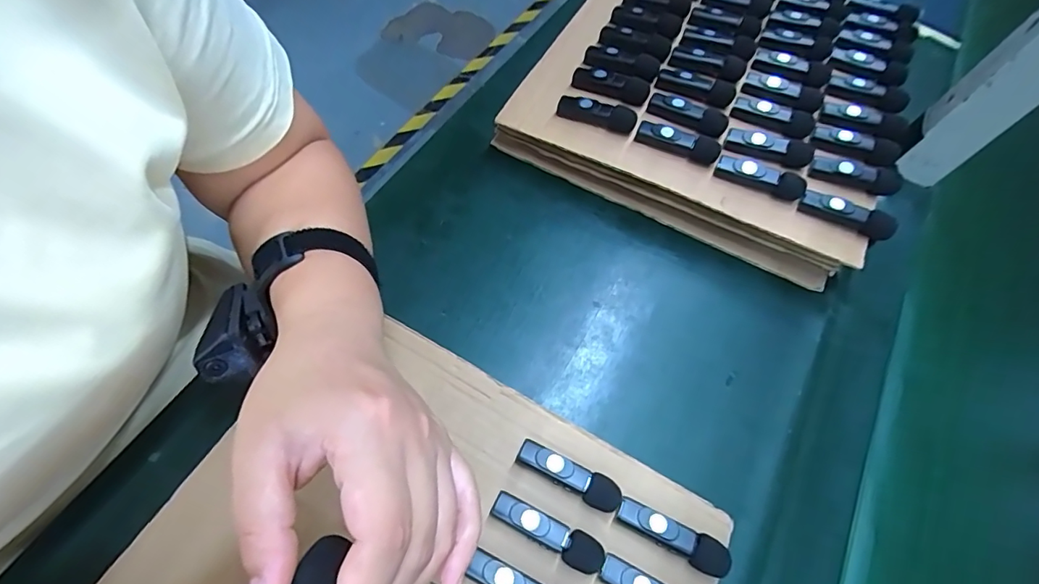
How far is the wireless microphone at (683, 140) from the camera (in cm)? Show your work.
Edges: (638, 128), (719, 155)
Physical span across the view ≈ 6.7 cm
Span in the image = √((719 − 638)² + (155 − 128)²) = 85 px
Focal length ≈ 490 px
Distance = focal length × physical span ÷ span in the image = 490 × 6.7 ÷ 85 = 38.6 cm
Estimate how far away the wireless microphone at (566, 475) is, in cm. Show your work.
Edges: (519, 451), (621, 502)
Physical span across the view ≈ 6.9 cm
Span in the image = √((621 − 519)² + (502 − 451)²) = 114 px
Distance = focal length × physical span ÷ span in the image = 490 × 6.9 ÷ 114 = 29.7 cm
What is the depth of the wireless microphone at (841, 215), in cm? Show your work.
Edges: (803, 195), (894, 233)
Physical span across the view ≈ 7.2 cm
Span in the image = √((894 − 803)² + (233 − 195)²) = 99 px
Distance = focal length × physical span ÷ span in the image = 490 × 7.2 ÷ 99 = 35.6 cm
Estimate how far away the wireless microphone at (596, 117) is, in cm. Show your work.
Edges: (558, 101), (636, 123)
Physical span across the view ≈ 6.5 cm
Span in the image = √((636 − 558)² + (123 − 101)²) = 81 px
Distance = focal length × physical span ÷ span in the image = 490 × 6.5 ÷ 81 = 39.3 cm
